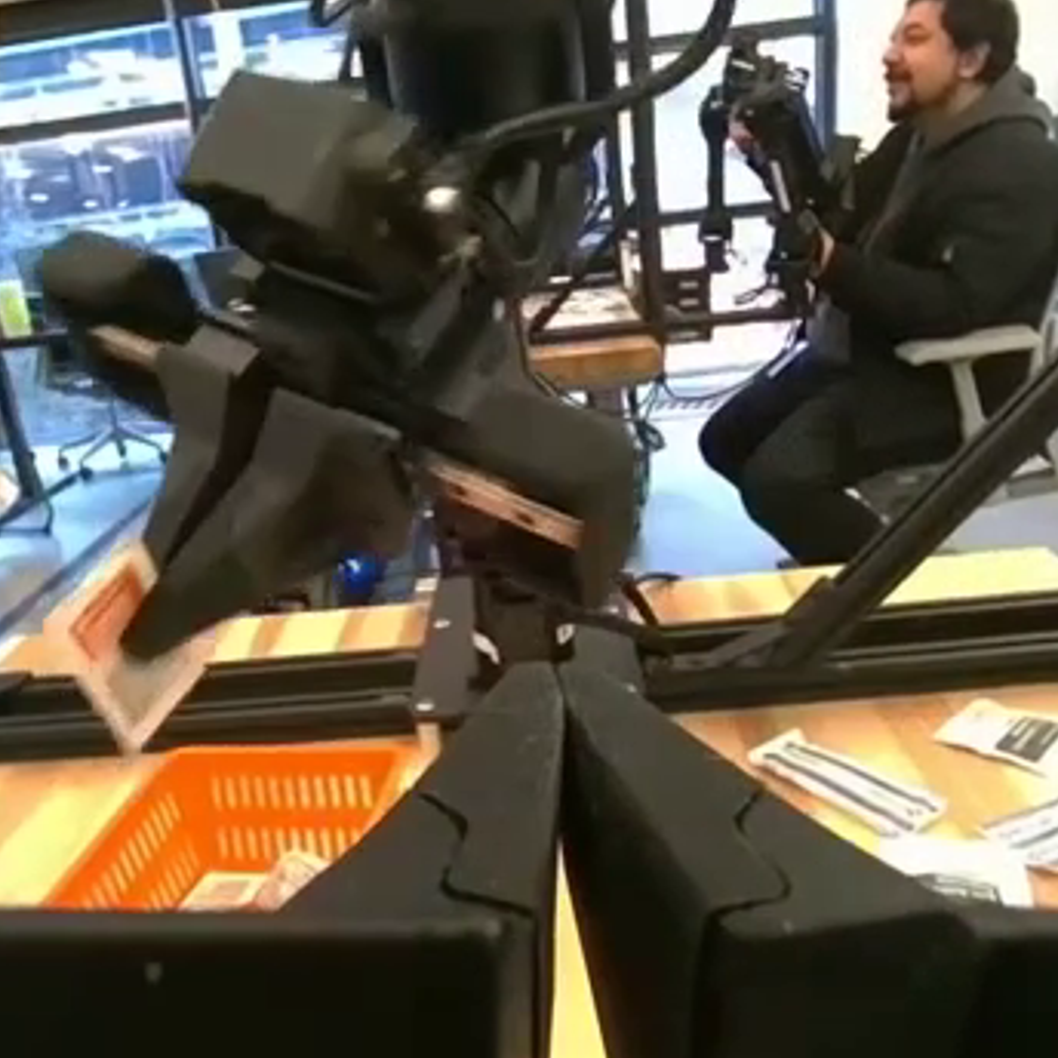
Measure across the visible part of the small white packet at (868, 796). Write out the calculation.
True size: about 8.8 cm
Opposite edges: (764, 747), (931, 825)
Size in pixels = sqrt((931 - 764)^2 + (825 - 747)^2) = 184 px
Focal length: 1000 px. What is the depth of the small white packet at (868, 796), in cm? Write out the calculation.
Distance from the camera = focal length * true size / size in pixels = 1000 * 8.8 / 184 = 47.8 cm
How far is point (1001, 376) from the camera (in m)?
1.758
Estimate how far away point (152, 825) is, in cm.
43.4
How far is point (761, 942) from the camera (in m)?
0.053
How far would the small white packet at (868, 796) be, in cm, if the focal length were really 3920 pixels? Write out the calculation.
Distance from the camera = focal length * true size / size in pixels = 3920 * 8.8 / 184 = 187.5 cm
